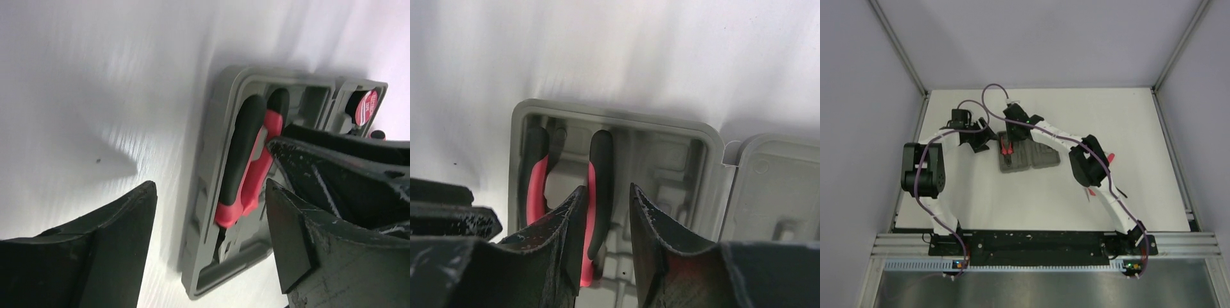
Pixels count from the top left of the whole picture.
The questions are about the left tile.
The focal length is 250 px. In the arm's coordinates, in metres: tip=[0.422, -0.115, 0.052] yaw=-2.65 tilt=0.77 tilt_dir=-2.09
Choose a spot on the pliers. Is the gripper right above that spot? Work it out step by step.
Pliers: pixel (253, 166)
Where the gripper would land: (179, 165)
Gap right in the picture ≈ 0.051 m
Gap up in the picture ≈ -0.011 m
Picture right, in the arm's axes = (cos(yaw), sin(yaw)) = (cos(-2.65), sin(-2.65)) = (-0.882, -0.472)
Picture up, in the arm's axes = (-sin(yaw), cos(yaw)) = (0.472, -0.882)
Move = gap right · picture right + gap up · picture up = 0.051 · (-0.882, -0.472) + (-0.011) · (0.472, -0.882) = (-0.050, -0.014) m
Target = tip + move = (0.422, -0.115) + (-0.050, -0.014) = (0.372, -0.129) m
Distance to move = √((-0.050)² + (-0.014)²) = 0.052 m
Lined up (within 0.02 m)? 0.052 ≥ 0.02, so no
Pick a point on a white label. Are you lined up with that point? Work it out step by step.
White label: pixel (366, 106)
Where the gripper would land: (179, 165)
Gap right in the picture ≈ 0.228 m
Gap up in the picture ≈ 0.002 m
Picture right, in the arm's axes = (cos(yaw), sin(yaw)) = (cos(-2.65), sin(-2.65)) = (-0.882, -0.472)
Picture up, in the arm's axes = (-sin(yaw), cos(yaw)) = (0.472, -0.882)
Move = gap right · picture right + gap up · picture up = 0.228 · (-0.882, -0.472) + 0.002 · (0.472, -0.882) = (-0.200, -0.109) m
Target = tip + move = (0.422, -0.115) + (-0.200, -0.109) = (0.222, -0.224) m
Distance to move = √((-0.200)² + (-0.109)²) = 0.228 m
Lined up (within 0.02 m)? 0.228 ≥ 0.02, so no
